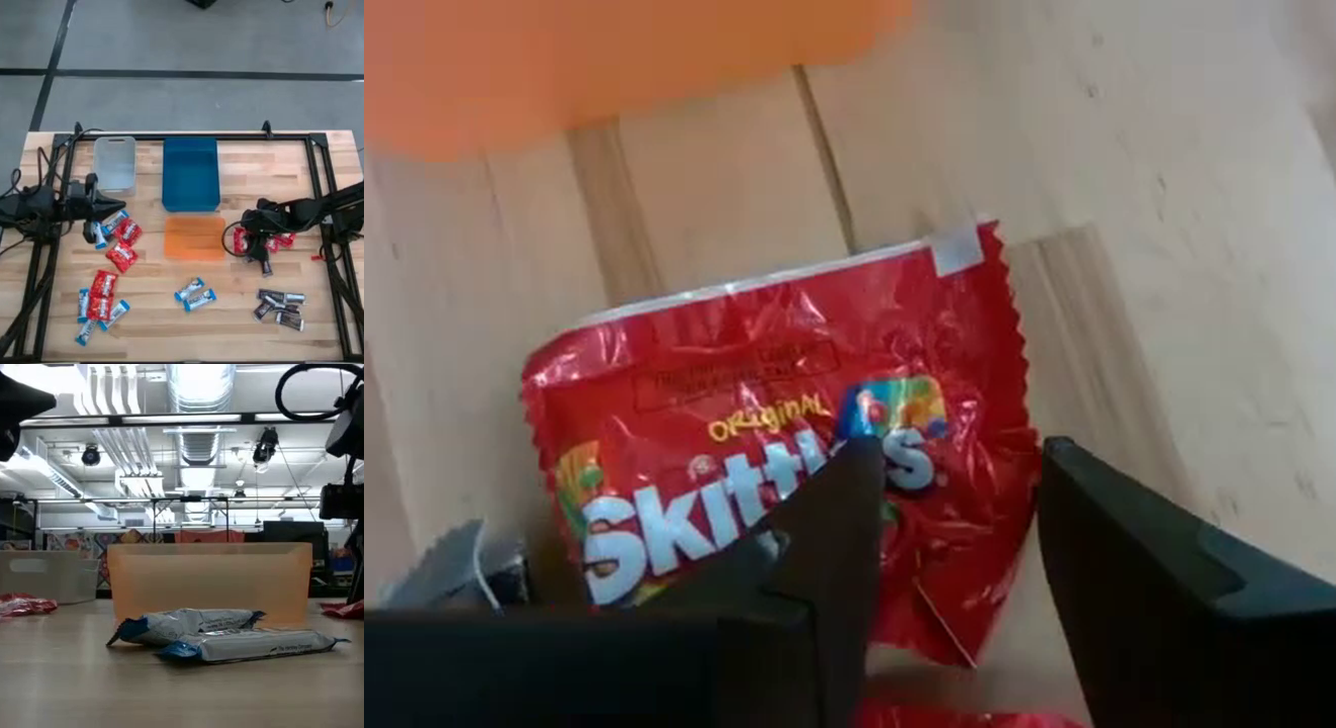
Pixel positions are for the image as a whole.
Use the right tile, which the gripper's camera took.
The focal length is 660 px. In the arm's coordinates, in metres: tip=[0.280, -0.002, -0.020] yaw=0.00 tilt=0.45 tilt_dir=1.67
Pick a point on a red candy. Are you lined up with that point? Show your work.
Red candy: pixel (778, 457)
Where the gripper would land: (975, 473)
Gap right in the image ≈ -0.027 m
Gap up in the image ≈ 0.004 m
Image right, in the arm's axes = (cos(yaw), sin(yaw)) = (cos(0.00), sin(0.00)) = (1.000, 0.000)
Image up, in the arm's axes = (-sin(yaw), cos(yaw)) = (0.000, 1.000)
Move = gap right · image right + gap up · image up = -0.027 · (1.000, 0.000) + 0.004 · (0.000, 1.000) = (-0.027, 0.004) m
Goal = tip + move = (0.280, -0.002) + (-0.027, 0.004) = (0.253, 0.002) m
Length of the move = √((-0.027)² + 0.004²) = 0.027 m
Lined up (within 0.02 m)? 0.027 ≥ 0.02, so no
